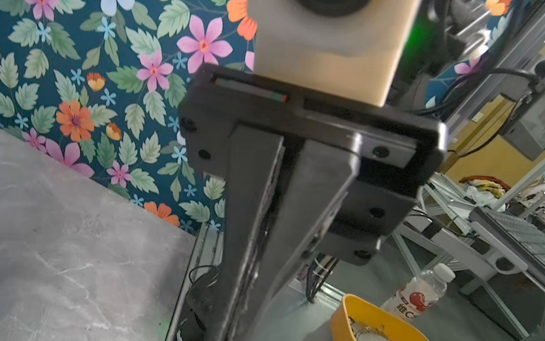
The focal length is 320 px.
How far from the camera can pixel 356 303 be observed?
740 millimetres

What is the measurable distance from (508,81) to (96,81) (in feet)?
2.404

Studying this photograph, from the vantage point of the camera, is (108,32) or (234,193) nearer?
(234,193)

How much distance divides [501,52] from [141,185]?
2.288ft

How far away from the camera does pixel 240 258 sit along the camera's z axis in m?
0.108

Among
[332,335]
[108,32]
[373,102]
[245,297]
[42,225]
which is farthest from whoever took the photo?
[332,335]

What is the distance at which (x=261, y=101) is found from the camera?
13.7 centimetres

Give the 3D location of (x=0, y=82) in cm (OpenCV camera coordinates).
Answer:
(-59.3, -18.3, 62.5)

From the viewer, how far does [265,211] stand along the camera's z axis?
120mm

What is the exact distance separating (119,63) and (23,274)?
41.4cm

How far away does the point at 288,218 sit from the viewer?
114mm

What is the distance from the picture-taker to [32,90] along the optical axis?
0.635 m

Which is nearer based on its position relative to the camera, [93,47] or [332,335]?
[93,47]

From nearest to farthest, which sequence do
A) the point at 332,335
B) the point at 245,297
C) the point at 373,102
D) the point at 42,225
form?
the point at 245,297 → the point at 373,102 → the point at 42,225 → the point at 332,335

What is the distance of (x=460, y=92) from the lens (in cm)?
65.0

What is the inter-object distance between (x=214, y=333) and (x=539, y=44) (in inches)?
27.51

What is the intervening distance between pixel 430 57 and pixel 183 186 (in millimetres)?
599

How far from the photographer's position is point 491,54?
638mm

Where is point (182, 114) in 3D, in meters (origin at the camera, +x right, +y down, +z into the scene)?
(-0.038, -0.022, 0.134)

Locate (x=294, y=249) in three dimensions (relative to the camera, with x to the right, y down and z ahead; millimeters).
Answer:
(6, 25, 111)

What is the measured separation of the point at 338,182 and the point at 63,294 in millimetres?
471

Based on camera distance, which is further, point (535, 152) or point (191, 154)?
point (535, 152)

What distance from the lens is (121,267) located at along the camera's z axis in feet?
1.682
